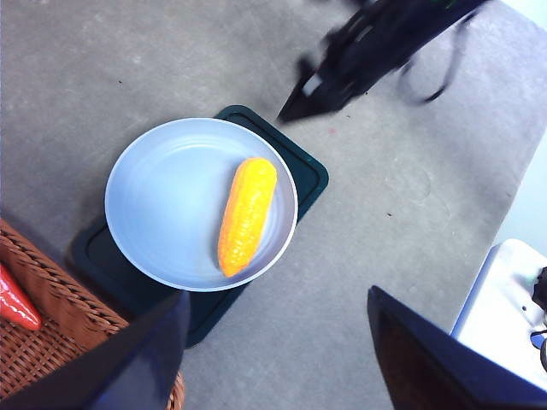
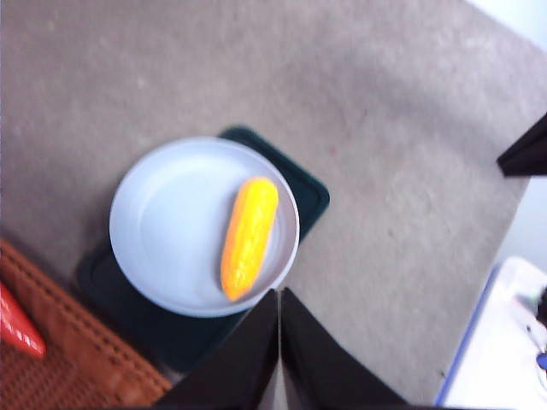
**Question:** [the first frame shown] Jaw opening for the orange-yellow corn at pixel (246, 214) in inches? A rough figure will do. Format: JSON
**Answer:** {"estimate_in": 2}

